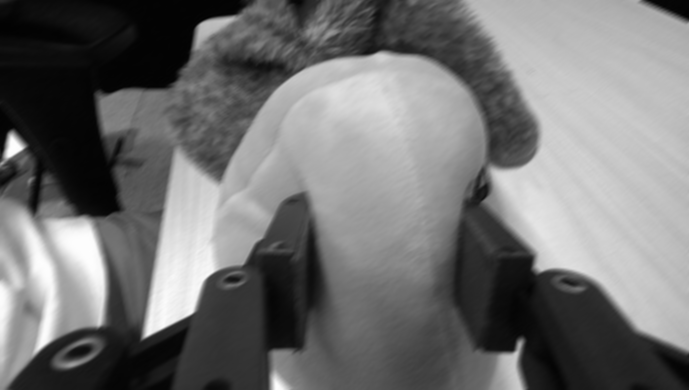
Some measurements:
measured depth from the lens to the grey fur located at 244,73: 15.2 cm.
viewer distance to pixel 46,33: 30.6 cm.
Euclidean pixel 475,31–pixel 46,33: 36.7 cm.
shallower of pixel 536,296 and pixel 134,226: Pixel 536,296.
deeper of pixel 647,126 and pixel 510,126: Pixel 647,126.
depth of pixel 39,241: 28.7 cm.
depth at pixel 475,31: 12.1 cm.
